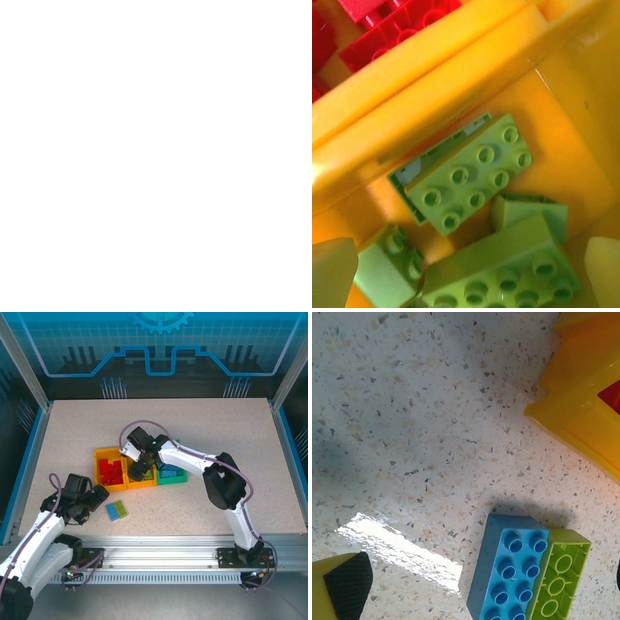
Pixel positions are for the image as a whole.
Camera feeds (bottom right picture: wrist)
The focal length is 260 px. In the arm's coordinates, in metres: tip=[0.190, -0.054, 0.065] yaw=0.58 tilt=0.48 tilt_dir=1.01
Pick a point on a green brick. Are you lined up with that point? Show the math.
Green brick: at (558, 589)
Going straight down, the gripper lands at: (450, 508)
Offset right in the image ~ 0.062 m
Offset up in the image ~ -0.059 m
Image right, in the arm's axes = (cos(yaw), sin(yaw)) = (cos(0.58), sin(0.58)) = (0.836, 0.548)
Image up, in the arm's axes = (-sin(yaw), cos(yaw)) = (-0.548, 0.836)
Move = offset right * image right + offset up * image up = 0.062 * (0.836, 0.548) + (-0.059) * (-0.548, 0.836) = (0.084, -0.015) m
Target = tip + move = (0.190, -0.054) + (0.084, -0.015) = (0.274, -0.069) m
Length of the move = sqrt(0.084**2 + (-0.015)**2) = 0.085 m
Lined up (within 0.02 m)? 0.085 >= 0.02, so no
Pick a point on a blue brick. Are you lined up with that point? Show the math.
Blue brick: at (508, 579)
Going straight down, the gripper lands at: (450, 508)
Offset right in the image ~ 0.023 m
Offset up in the image ~ -0.036 m
Image right, in the arm's axes = (cos(yaw), sin(yaw)) = (cos(0.58), sin(0.58)) = (0.836, 0.548)
Image up, in the arm's axes = (-sin(yaw), cos(yaw)) = (-0.548, 0.836)
Move = offset right * image right + offset up * image up = 0.023 * (0.836, 0.548) + (-0.036) * (-0.548, 0.836) = (0.039, -0.017) m
Target = tip + move = (0.190, -0.054) + (0.039, -0.017) = (0.229, -0.071) m
Length of the move = sqrt(0.039**2 + (-0.017)**2) = 0.043 m
Lined up (within 0.02 m)? 0.043 >= 0.02, so no
